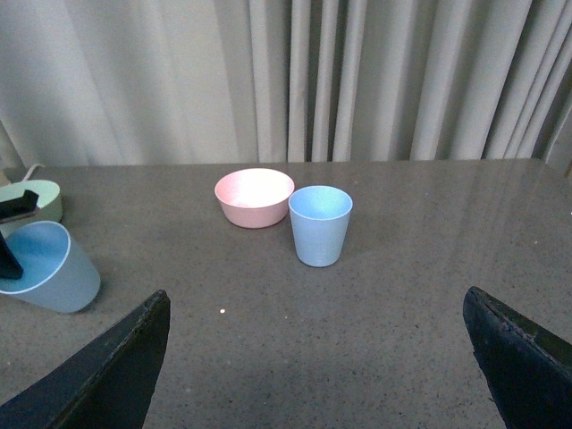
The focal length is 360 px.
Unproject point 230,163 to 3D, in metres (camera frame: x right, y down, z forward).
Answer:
(-0.113, -0.112, 0.719)

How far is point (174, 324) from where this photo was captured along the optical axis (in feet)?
1.249

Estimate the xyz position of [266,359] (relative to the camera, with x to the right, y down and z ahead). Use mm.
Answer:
(-19, 137, 344)

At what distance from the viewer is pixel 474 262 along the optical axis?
1.500 feet

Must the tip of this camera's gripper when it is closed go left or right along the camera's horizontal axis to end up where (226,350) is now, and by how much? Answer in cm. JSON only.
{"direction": "left", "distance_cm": 6.7}

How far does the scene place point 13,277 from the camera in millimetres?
370

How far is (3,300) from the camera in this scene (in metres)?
0.414

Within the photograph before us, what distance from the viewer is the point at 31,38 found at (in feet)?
1.961

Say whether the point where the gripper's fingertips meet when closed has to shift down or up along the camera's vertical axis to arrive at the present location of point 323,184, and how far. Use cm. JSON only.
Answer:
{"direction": "up", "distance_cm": 8.4}

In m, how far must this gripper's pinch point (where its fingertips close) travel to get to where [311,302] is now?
0.313

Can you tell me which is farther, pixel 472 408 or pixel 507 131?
pixel 507 131

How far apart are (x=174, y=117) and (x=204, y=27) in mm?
176

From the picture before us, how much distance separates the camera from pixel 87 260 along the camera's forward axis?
388 millimetres

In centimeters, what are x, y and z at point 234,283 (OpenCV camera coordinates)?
(-6.2, 7.9, 43.1)

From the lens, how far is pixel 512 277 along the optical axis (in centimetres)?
43.3

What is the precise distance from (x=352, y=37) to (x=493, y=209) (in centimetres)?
35.7

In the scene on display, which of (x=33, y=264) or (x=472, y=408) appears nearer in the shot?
(x=472, y=408)

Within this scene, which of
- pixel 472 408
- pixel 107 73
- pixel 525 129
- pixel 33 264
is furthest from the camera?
pixel 525 129

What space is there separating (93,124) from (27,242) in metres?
0.378

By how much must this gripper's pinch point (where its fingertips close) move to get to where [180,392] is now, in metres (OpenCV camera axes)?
(-0.103, 0.134, 0.217)

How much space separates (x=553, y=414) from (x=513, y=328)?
0.017 m

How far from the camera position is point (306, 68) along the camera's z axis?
24.00 inches

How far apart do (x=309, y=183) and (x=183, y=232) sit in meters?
0.240

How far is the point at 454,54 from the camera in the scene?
594 mm

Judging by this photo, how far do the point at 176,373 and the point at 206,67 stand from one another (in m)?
0.495

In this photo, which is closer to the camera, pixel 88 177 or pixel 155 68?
pixel 155 68

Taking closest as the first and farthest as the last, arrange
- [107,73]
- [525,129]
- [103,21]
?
[103,21]
[107,73]
[525,129]
